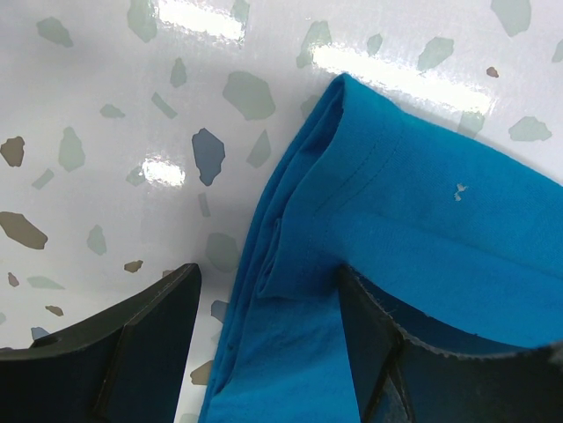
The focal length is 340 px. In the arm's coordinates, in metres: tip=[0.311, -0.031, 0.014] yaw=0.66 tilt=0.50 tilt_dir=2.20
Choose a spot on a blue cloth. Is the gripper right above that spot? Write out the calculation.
Blue cloth: at (376, 189)
Spot straight below the gripper: (268, 271)
Error right in the image ≈ 0.043 m
Error up in the image ≈ 0.036 m
Image right, in the arm's axes = (cos(yaw), sin(yaw)) = (cos(0.66), sin(0.66)) = (0.790, 0.613)
Image up, in the arm's axes = (-sin(yaw), cos(yaw)) = (-0.613, 0.790)
Move = error right × image right + error up × image up = 0.043 × (0.790, 0.613) + 0.036 × (-0.613, 0.790) = (0.012, 0.055) m
Target = tip + move = (0.311, -0.031) + (0.012, 0.055) = (0.323, 0.024) m
Distance to move = √(0.012² + 0.055²) = 0.056 m
Lined up (within 0.02 m)? 0.056 ≥ 0.02, so no
